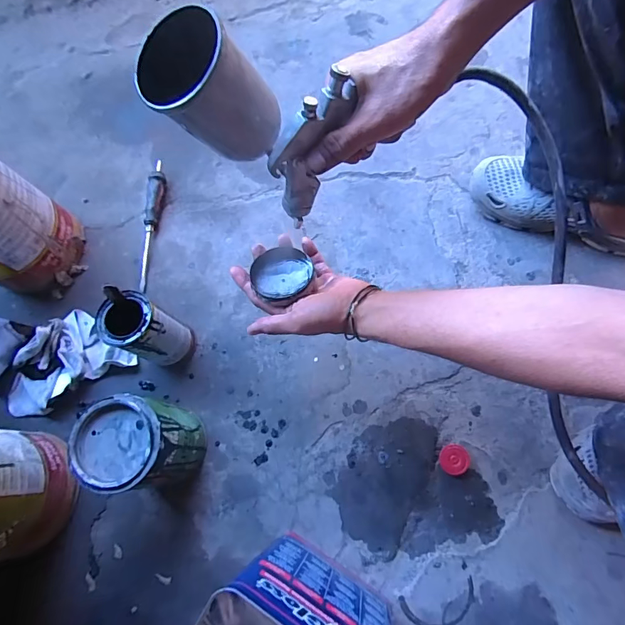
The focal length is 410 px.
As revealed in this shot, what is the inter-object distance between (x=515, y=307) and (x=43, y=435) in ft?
2.09

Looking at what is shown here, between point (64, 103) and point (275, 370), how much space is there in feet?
2.37

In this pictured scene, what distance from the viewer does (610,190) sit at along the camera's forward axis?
499 millimetres

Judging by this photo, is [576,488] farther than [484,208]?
No

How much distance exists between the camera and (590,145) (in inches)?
18.95

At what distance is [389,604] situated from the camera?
488mm

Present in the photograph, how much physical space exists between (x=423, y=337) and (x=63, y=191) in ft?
2.41

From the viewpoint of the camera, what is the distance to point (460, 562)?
49.5 centimetres

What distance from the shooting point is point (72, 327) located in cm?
66.4

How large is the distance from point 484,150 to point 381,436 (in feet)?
1.61

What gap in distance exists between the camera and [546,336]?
299 millimetres

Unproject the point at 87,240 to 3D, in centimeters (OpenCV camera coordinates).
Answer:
(-38.3, -12.0, 73.7)

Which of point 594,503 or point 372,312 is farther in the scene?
point 594,503

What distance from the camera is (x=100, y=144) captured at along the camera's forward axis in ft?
2.67

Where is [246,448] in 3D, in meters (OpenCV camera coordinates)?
(-0.090, 0.193, 0.575)

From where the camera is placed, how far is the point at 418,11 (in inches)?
31.35

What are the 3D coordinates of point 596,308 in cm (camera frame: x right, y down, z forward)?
(20.8, -0.2, 28.6)

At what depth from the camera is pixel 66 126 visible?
0.84 m

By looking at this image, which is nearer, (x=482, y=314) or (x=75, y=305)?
(x=482, y=314)

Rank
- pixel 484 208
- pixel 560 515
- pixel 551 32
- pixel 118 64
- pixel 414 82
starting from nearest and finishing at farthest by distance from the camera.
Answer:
pixel 414 82 → pixel 551 32 → pixel 560 515 → pixel 484 208 → pixel 118 64

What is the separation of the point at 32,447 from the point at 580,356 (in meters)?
0.63

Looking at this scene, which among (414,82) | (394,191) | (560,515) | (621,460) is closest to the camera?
(414,82)

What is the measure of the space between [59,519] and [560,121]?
815mm
